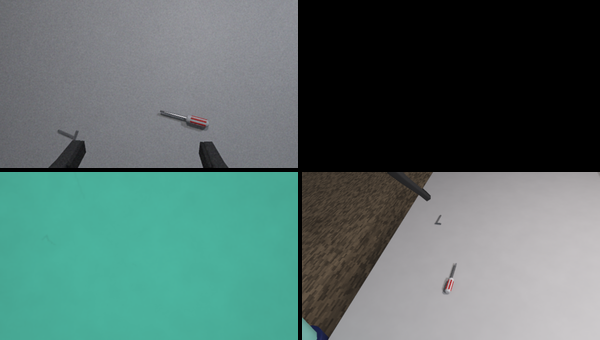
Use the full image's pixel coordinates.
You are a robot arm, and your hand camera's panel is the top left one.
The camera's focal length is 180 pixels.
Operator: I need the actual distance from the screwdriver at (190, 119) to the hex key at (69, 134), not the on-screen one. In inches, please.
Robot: 12.7 inches or so.
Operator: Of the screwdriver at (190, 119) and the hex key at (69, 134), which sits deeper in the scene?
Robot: That would be the hex key.
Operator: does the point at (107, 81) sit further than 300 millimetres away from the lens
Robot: Yes.
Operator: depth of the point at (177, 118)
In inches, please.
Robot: Looks like 16.9 inches.
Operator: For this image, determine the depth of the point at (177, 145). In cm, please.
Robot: Somewhere near 41.8 centimetres.
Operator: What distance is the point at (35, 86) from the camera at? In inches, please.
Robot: The camera is 22.2 inches from the point at (35, 86).
